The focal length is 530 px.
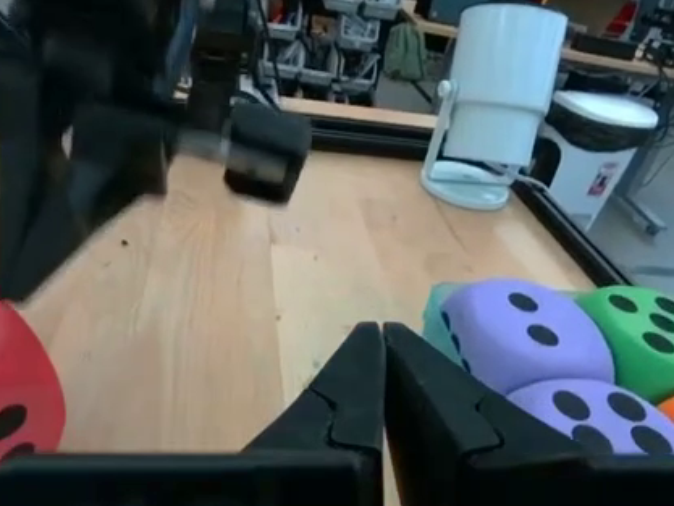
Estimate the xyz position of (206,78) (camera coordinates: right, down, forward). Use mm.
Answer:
(-148, -197, 589)

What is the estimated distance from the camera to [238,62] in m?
0.58

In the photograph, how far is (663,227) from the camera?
8.348 feet

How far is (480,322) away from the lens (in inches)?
10.82

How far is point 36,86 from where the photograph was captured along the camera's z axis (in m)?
0.18

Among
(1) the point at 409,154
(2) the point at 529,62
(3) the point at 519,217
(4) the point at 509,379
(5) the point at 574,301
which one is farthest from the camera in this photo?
(1) the point at 409,154

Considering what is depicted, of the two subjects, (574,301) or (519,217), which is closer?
(574,301)

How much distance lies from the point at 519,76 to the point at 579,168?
6.003ft

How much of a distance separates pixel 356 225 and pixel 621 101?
2250mm

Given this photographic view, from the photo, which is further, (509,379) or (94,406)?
(94,406)

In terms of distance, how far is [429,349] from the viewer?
3.57 inches

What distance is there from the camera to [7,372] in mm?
192

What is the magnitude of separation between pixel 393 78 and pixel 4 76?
2703 millimetres

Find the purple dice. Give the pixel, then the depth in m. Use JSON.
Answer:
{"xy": [537, 341], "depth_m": 0.268}

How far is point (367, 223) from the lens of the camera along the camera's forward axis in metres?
0.50

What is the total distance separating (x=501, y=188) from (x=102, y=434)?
0.47 metres

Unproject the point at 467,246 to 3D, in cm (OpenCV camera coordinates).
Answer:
(12.4, -0.6, 50.0)

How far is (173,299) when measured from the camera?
0.37m
